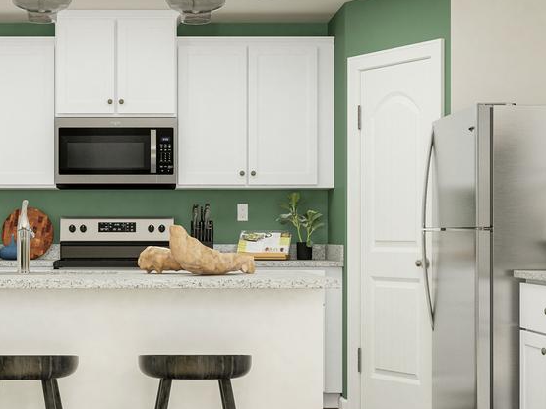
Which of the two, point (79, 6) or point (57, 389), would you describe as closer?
point (57, 389)

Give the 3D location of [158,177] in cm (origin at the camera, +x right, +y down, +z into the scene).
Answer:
(-73, -17, 525)

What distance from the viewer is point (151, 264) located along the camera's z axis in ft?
10.6

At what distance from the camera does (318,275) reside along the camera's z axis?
310 centimetres

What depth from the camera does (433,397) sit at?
4.47 metres

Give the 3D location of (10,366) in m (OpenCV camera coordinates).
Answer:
(-0.86, 0.53, 2.65)

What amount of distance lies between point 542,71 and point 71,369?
316 cm

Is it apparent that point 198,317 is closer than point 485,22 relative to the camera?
Yes

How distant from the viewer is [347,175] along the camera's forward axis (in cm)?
512

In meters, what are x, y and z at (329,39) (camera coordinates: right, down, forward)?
(0.36, -1.06, 5.39)

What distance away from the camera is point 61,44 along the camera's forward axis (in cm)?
519

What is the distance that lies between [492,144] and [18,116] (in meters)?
2.98

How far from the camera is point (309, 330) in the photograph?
3.15 meters

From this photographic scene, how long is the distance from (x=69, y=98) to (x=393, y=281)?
2.30 m

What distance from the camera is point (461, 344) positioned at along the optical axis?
160 inches

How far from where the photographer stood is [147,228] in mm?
5429

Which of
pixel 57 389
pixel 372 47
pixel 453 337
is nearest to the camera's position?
pixel 57 389

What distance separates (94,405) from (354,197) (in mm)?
2439

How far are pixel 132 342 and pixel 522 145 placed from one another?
6.66ft

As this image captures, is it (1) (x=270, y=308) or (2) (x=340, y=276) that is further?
(2) (x=340, y=276)

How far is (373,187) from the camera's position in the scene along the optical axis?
4.97 metres

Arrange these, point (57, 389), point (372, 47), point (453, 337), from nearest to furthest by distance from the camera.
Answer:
1. point (57, 389)
2. point (453, 337)
3. point (372, 47)

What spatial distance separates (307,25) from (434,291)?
2.19m
